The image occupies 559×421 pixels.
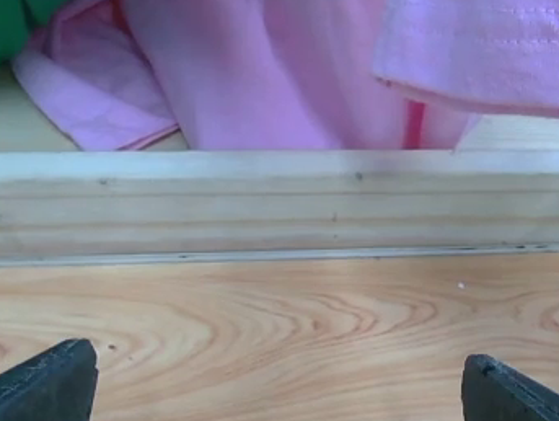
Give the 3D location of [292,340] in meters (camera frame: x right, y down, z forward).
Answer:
(0.006, 0.055, 0.268)

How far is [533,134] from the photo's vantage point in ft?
1.239

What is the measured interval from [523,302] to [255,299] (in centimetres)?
12.5

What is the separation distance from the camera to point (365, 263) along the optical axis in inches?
11.91

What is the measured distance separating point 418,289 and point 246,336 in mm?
84

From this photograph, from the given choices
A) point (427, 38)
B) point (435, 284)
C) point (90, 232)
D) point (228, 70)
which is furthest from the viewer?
point (228, 70)

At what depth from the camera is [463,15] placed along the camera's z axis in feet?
0.517

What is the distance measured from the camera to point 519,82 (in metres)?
0.149

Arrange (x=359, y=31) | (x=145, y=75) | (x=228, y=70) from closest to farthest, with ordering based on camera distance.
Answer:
(x=359, y=31) < (x=228, y=70) < (x=145, y=75)

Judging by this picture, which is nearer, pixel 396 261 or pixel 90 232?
pixel 90 232

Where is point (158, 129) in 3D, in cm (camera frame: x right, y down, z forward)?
(-6.2, -4.1, 33.5)

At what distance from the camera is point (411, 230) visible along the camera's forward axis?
296 mm

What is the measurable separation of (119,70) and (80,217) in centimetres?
12.6

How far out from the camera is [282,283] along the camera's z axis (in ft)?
0.950

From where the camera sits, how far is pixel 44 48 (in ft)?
1.210

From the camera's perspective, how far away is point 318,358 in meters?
0.262

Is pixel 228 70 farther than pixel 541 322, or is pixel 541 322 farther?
pixel 228 70

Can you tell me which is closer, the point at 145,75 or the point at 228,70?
the point at 228,70

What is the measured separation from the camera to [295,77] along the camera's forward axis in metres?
0.330

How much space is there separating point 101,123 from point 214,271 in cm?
10.4

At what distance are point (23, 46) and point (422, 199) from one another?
0.227 m

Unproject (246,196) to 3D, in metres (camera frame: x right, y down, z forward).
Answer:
(-0.014, -0.005, 0.271)

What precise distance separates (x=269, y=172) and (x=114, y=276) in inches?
3.35
